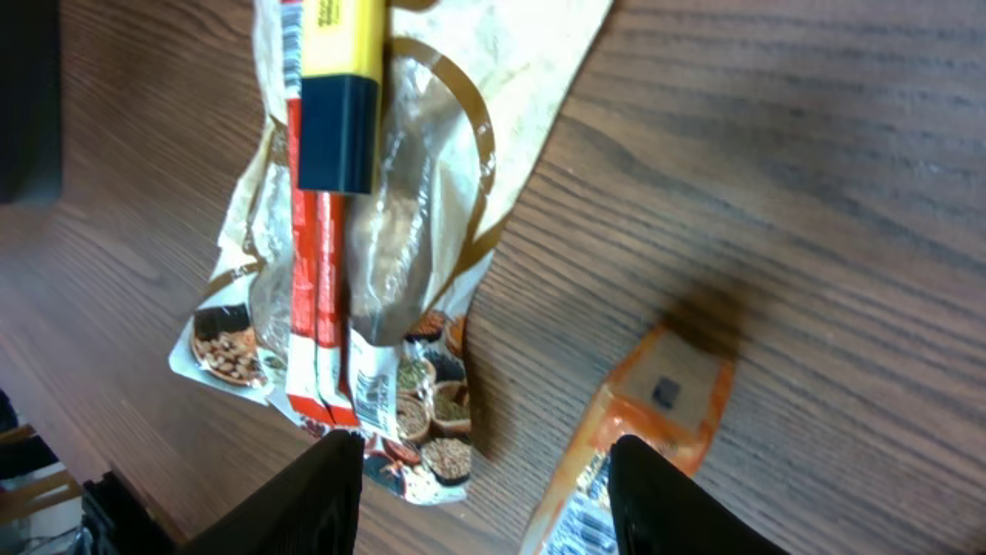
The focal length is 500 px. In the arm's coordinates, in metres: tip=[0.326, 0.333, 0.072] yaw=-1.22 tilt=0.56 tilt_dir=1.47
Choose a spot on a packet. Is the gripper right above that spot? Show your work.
Packet: at (663, 395)
Where the gripper would land: (608, 342)
Error right in the image ≈ 0.025 m
Error up in the image ≈ 0.005 m, ignoring height (the point only appears below the landing spot because of the viewpoint)
Image right, in the arm's axes = (cos(yaw), sin(yaw)) = (cos(-1.22), sin(-1.22)) = (0.344, -0.939)
Image up, in the arm's axes = (-sin(yaw), cos(yaw)) = (0.939, 0.344)
Move = error right × image right + error up × image up = 0.025 × (0.344, -0.939) + 0.005 × (0.939, 0.344) = (0.013, -0.022) m
Target = tip + move = (0.326, 0.333) + (0.013, -0.022) = (0.339, 0.311) m
Distance to move = √(0.013² + (-0.022)²) = 0.026 m
Lined up (within 0.02 m)? 0.026 ≥ 0.02, so no
